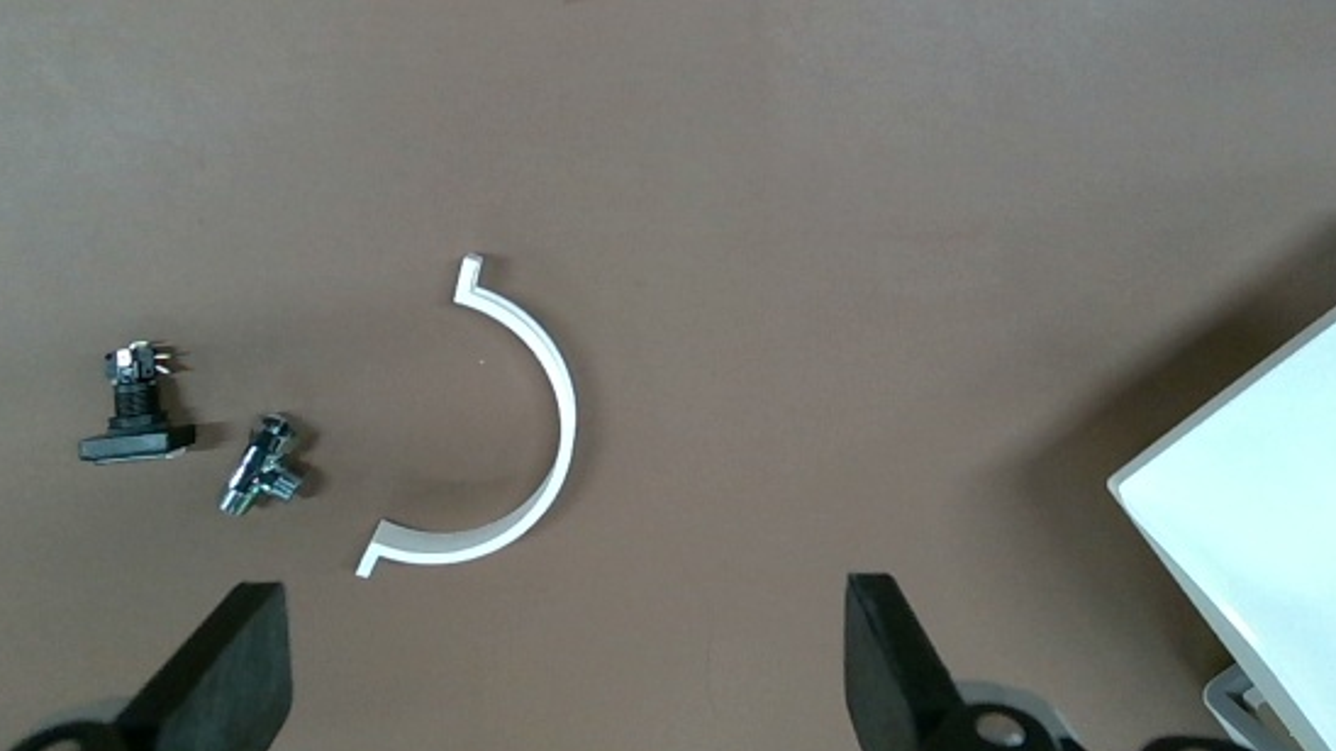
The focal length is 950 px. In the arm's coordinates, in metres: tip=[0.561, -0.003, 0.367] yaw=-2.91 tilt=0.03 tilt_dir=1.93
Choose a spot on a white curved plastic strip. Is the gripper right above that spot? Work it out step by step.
White curved plastic strip: pixel (393, 542)
Going straight down, the gripper lands at: (611, 272)
Error right in the picture ≈ -0.129 m
Error up in the picture ≈ -0.151 m
Picture right, in the arm's axes = (cos(yaw), sin(yaw)) = (cos(-2.91), sin(-2.91)) = (-0.973, -0.230)
Picture up, in the arm's axes = (-sin(yaw), cos(yaw)) = (0.230, -0.973)
Move = error right * picture right + error up * picture up = -0.129 * (-0.973, -0.230) + (-0.151) * (0.230, -0.973) = (0.091, 0.177) m
New position = tip + move = (0.561, -0.003) + (0.091, 0.177) = (0.652, 0.174) m
Distance to move = sqrt(0.091^2 + 0.177^2) = 0.199 m
Lined up (within 0.02 m)? 0.199 >= 0.02, so no
